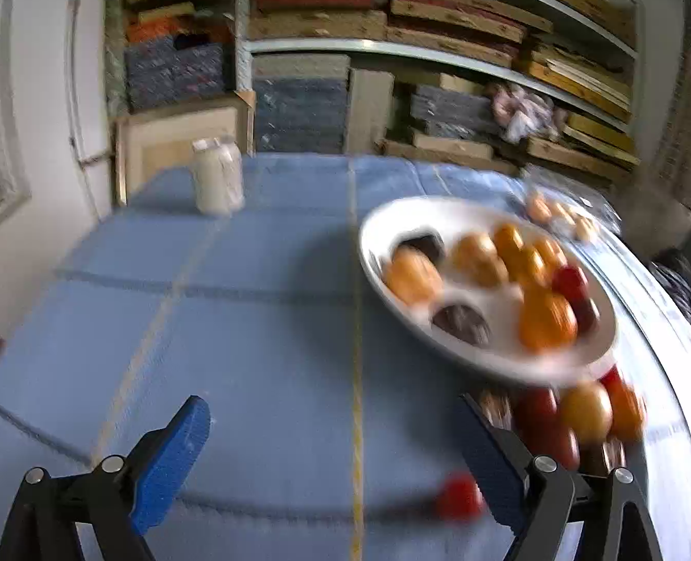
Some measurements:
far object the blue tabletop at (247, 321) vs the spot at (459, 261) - the spot at (459, 261)
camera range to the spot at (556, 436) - 13.0 centimetres
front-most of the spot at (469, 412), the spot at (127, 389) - the spot at (469, 412)
